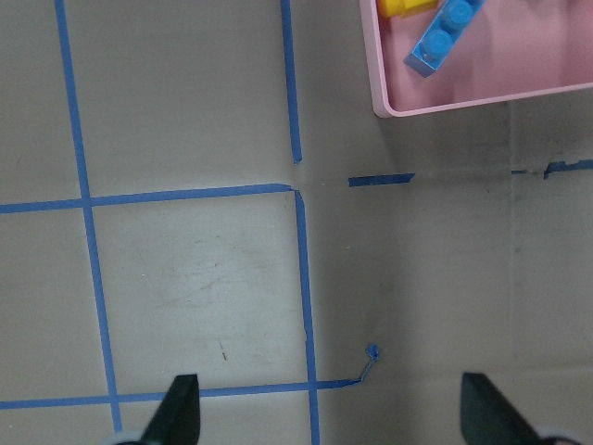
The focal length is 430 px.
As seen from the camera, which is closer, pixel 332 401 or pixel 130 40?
pixel 130 40

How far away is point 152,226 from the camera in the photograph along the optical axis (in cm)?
48.7

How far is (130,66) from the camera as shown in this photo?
46.3cm

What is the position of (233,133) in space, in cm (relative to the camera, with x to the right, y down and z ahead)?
(-7.2, -10.0, 47.2)

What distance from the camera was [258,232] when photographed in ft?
1.60

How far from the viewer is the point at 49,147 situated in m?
0.47

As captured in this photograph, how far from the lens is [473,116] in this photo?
468 mm

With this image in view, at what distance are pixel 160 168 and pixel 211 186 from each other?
0.06 metres

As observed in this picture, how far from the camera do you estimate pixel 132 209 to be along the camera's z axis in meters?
0.48

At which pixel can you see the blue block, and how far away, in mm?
[443,37], 401 mm

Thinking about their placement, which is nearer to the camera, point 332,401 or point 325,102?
point 325,102

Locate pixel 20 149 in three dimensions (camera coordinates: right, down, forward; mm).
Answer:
(-309, -83, 475)

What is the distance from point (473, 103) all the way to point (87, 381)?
51.9cm

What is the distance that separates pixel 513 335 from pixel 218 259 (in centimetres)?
35.6

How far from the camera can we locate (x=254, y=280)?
49.5 cm

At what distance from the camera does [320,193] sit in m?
0.48

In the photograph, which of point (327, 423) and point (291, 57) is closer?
point (291, 57)

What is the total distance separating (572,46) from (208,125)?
1.306 feet
